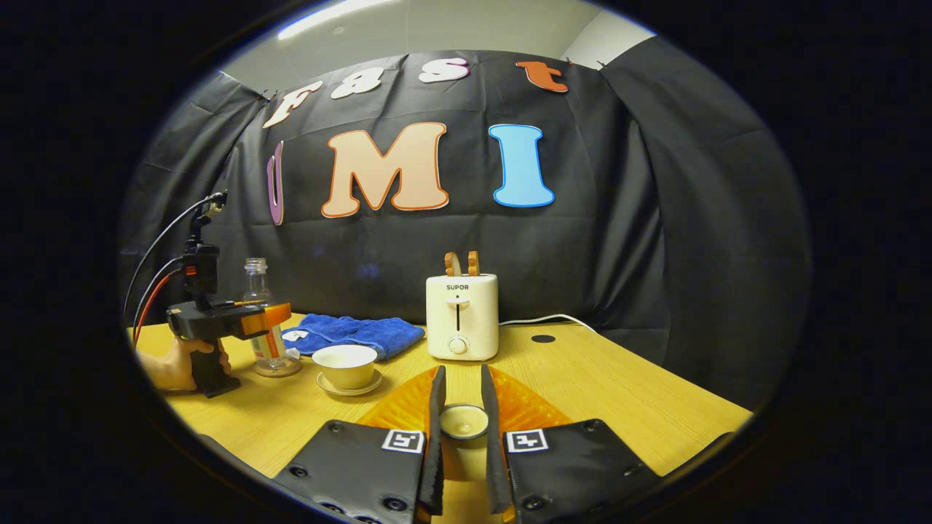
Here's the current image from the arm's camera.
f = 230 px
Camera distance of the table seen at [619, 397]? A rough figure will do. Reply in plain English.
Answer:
The z-distance from the camera to the table seen at [619, 397] is 21 cm.
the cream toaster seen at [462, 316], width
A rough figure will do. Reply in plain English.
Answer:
The width of the cream toaster seen at [462, 316] is 12 cm.
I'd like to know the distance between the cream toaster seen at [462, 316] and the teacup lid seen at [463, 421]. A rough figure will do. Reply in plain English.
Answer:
distance from the cream toaster seen at [462, 316] to the teacup lid seen at [463, 421] is roughly 28 cm
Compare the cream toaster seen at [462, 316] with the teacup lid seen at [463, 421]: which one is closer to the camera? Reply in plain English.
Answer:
The cream toaster seen at [462, 316] and the teacup lid seen at [463, 421] differ in depth, and the closer of them is the teacup lid.
